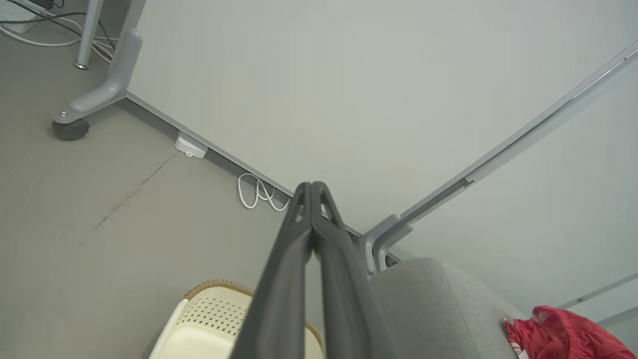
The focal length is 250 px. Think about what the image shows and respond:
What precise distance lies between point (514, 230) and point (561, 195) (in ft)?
0.656

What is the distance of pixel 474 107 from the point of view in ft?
2.196

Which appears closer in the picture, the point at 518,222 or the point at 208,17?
the point at 208,17

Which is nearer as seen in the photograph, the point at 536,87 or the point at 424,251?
the point at 536,87

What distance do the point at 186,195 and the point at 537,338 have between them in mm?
885

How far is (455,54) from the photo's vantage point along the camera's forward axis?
23.44 inches

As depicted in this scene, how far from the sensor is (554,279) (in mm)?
1100

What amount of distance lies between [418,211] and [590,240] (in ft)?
2.483

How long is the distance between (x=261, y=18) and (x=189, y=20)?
0.583 ft

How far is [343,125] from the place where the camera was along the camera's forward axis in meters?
0.713

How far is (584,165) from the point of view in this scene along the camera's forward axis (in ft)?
2.461

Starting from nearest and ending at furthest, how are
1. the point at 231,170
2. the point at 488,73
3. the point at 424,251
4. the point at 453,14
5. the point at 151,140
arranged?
the point at 453,14 < the point at 488,73 < the point at 151,140 < the point at 231,170 < the point at 424,251

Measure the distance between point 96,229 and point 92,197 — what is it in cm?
8.1

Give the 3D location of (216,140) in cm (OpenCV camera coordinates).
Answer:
(-32.5, -9.7, 75.4)

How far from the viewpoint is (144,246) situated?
0.522m

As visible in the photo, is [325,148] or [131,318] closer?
[131,318]

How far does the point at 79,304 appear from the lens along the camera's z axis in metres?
0.392

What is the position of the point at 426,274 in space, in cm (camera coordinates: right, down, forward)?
(26.7, 25.8, 61.0)

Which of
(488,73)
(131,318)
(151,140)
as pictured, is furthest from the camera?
(151,140)

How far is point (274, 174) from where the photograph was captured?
820 millimetres

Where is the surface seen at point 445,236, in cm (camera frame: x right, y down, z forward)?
(49.7, 25.5, 96.5)

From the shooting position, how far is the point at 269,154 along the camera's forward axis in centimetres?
77.5

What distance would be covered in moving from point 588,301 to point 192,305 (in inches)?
70.37
